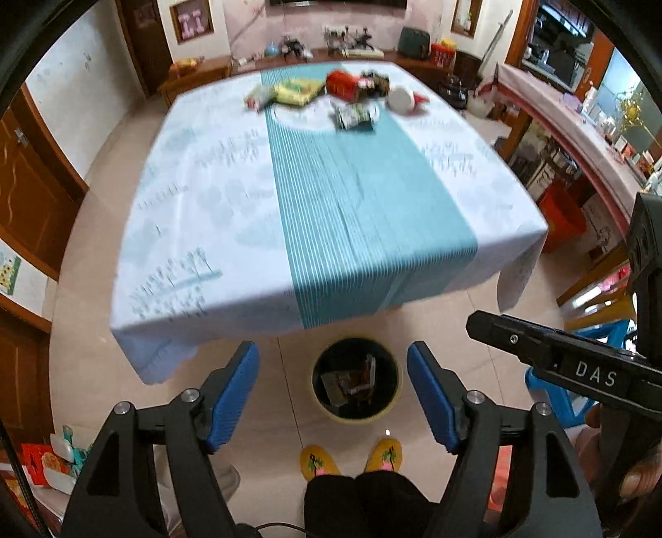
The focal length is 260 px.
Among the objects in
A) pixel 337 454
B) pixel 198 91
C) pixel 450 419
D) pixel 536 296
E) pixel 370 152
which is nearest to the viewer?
pixel 450 419

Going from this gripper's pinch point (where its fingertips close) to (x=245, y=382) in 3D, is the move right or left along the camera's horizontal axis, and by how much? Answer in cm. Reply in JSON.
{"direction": "left", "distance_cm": 3.7}

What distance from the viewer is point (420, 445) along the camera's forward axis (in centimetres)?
71.3

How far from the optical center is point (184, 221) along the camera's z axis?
0.288 m

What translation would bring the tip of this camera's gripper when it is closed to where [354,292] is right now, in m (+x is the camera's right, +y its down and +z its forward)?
(0.028, -0.020, 0.155)

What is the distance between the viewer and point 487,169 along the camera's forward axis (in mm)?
345

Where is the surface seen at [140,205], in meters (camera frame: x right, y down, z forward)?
(-0.298, -0.118, 0.306)

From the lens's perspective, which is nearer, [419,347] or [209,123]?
[419,347]

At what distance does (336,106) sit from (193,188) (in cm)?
30.6

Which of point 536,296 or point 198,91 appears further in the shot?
point 536,296

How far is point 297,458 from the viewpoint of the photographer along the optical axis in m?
0.706

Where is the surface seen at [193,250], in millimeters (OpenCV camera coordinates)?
(-161, -34, 269)

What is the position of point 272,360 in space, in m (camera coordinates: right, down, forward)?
(-0.201, 0.282, 0.850)

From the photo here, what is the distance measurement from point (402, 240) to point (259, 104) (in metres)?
0.387

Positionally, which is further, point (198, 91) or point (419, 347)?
point (198, 91)

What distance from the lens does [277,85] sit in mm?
419

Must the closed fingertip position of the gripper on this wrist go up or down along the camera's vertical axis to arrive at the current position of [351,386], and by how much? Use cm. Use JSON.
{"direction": "down", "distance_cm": 29.3}

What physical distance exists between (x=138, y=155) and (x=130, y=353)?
2043 millimetres

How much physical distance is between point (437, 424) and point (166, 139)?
592 mm

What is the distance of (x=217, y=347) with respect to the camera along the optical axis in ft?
2.823

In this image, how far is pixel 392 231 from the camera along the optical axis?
0.282 meters

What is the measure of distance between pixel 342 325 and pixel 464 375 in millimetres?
510

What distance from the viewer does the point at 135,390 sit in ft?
2.494

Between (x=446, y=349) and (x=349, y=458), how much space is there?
0.525 meters

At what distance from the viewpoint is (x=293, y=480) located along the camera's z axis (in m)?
0.668

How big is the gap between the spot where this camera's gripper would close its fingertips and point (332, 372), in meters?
0.683

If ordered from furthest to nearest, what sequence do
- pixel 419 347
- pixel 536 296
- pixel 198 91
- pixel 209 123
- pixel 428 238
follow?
pixel 536 296
pixel 198 91
pixel 209 123
pixel 428 238
pixel 419 347
